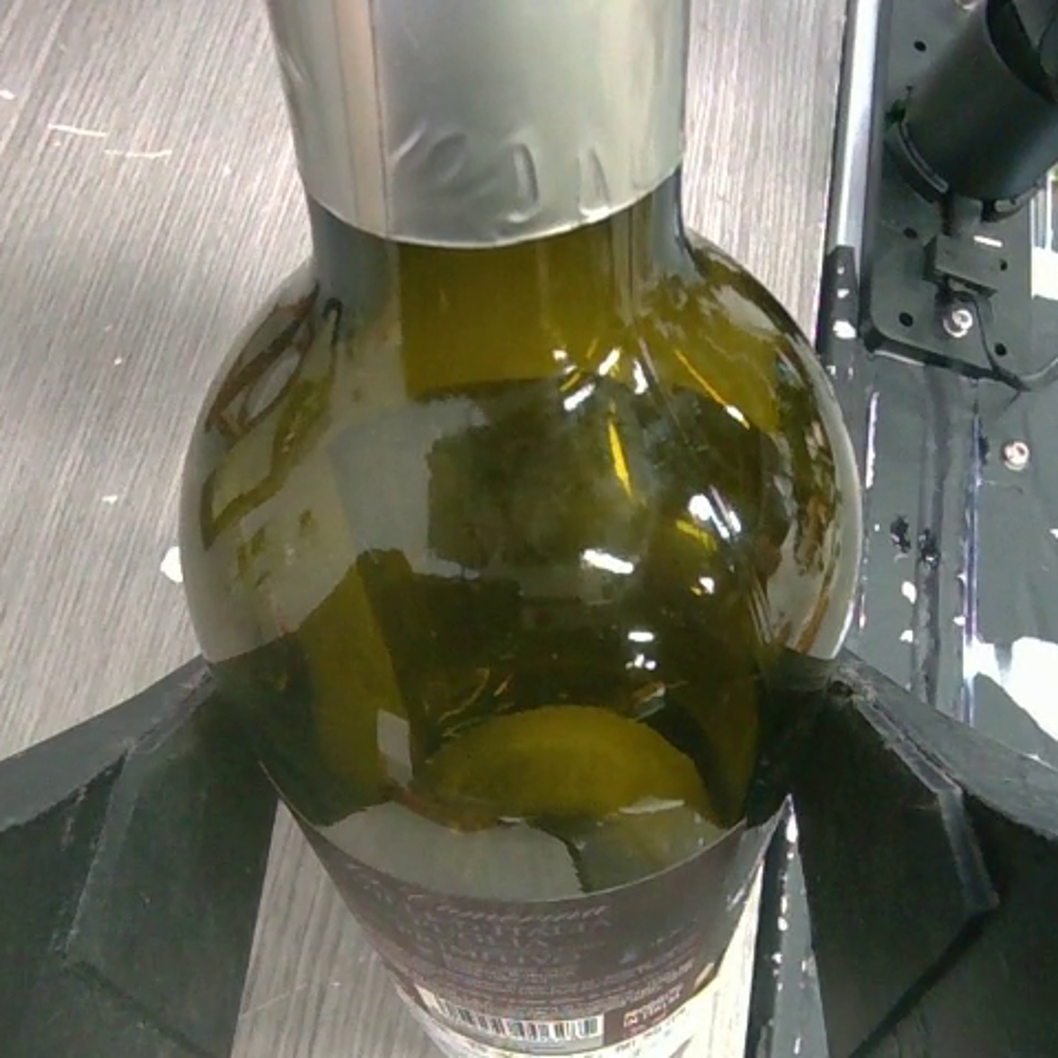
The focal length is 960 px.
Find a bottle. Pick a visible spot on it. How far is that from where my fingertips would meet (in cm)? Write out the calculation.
Where the fingertips would meet: at (530, 649), depth: about 14.9 cm
Bottle: at (516, 530), depth: about 7.8 cm
Forward = object depth - fingertip depth = 7.8 - 14.9 = -7.1 cm
Right of the fingertips: about 0.0 cm
Down from the fingertips: about -1.8 cm
Distance = sqrt(forward^2 + right^2 + down^2) = sqrt((-7.1)^2 + 0.0^2 + (-1.8)^2) = 7.3 cm
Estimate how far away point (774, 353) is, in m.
0.094
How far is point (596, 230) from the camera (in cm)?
7.2
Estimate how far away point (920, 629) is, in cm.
32.6
